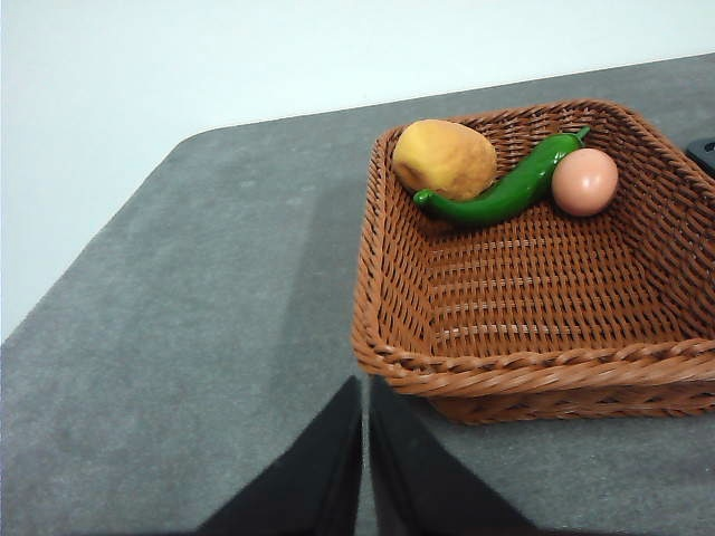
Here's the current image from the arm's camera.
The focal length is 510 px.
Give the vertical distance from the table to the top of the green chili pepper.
Measured up from the table, the highest point of the green chili pepper is at 5.7 centimetres.
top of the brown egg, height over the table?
Measured up from the table, the highest point of the brown egg is at 5.1 centimetres.
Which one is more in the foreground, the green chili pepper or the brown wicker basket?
Of the green chili pepper and the brown wicker basket, the camera is closer to the brown wicker basket.
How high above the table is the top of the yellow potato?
Measured up from the table, the highest point of the yellow potato is at 8.5 centimetres.
